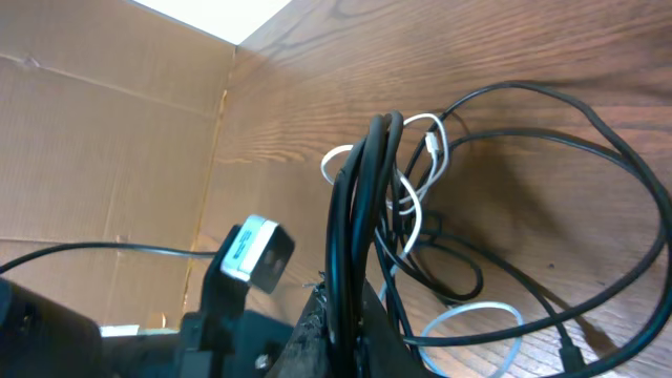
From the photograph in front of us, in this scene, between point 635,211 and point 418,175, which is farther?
point 418,175

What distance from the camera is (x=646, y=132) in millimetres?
208

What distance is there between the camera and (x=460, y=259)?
0.294 meters

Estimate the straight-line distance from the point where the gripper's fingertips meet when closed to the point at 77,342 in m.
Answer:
0.157

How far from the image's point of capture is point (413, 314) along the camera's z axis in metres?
0.323

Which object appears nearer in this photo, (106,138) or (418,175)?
(418,175)

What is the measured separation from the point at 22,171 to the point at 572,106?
97.8cm

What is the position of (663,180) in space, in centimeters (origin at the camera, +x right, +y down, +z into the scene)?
(19.4, -0.4, 19.8)

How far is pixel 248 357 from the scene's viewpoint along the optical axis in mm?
163

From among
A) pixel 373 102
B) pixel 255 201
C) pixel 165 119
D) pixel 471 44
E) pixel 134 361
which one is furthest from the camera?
pixel 165 119

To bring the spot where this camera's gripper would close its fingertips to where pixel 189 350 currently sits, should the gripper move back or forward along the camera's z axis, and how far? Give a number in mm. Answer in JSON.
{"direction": "forward", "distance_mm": 68}

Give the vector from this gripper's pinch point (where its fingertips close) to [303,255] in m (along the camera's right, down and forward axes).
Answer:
(-0.041, 0.064, 0.400)

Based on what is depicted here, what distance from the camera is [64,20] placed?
2.477 ft

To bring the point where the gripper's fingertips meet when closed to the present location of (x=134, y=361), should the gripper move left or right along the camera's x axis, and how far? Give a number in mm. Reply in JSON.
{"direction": "left", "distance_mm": 111}

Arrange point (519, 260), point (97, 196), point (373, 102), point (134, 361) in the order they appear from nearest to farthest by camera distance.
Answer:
point (134, 361) < point (519, 260) < point (373, 102) < point (97, 196)

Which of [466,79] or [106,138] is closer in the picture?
[466,79]

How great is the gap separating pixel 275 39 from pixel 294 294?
0.542 metres

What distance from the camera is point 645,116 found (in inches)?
8.28

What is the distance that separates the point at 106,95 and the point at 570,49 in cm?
91.7

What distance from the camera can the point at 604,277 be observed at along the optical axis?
21.2 centimetres

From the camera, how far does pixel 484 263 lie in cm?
27.6

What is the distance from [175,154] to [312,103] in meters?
0.523

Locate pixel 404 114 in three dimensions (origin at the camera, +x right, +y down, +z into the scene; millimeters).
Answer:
(80, -81, 380)

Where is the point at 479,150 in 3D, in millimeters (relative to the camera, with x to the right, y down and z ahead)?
(129, -32, 298)

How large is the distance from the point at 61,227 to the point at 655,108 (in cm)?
101.1

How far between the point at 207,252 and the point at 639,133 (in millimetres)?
839

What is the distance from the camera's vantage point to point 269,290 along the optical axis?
0.769 ft
